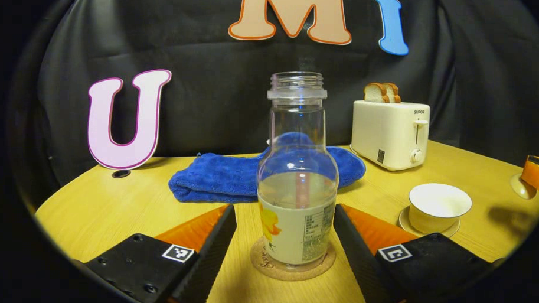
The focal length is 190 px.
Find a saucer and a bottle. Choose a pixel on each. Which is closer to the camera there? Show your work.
Saucer: pixel (402, 222), depth ≈ 18.5 cm
Bottle: pixel (298, 171), depth ≈ 11.2 cm
Compare the depths: 11.2 < 18.5
Closer to the camera: bottle
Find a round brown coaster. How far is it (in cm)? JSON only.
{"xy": [264, 266], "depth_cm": 14.4}
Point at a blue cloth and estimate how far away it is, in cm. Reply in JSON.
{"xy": [219, 178], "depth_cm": 31.1}
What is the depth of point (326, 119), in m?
0.625
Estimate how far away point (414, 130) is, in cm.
37.4
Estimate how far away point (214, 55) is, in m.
0.485
